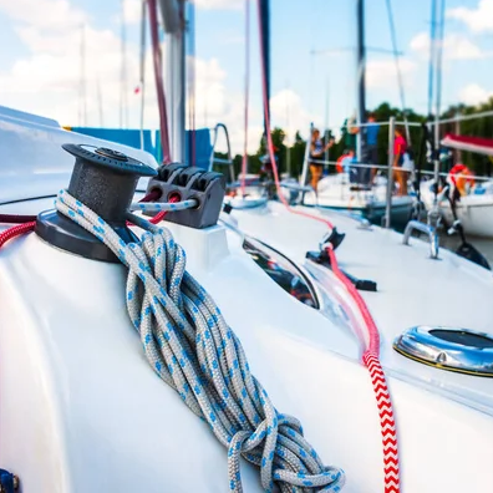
farther from camera (the oval deck hatch @ <464, 351> vs the black winch @ <97, 194>) = The oval deck hatch.
line length pixel <341, 387> to the black winch @ <97, 194> = 0.405 m.
lens-to-pixel <341, 387> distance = 1.220 m.
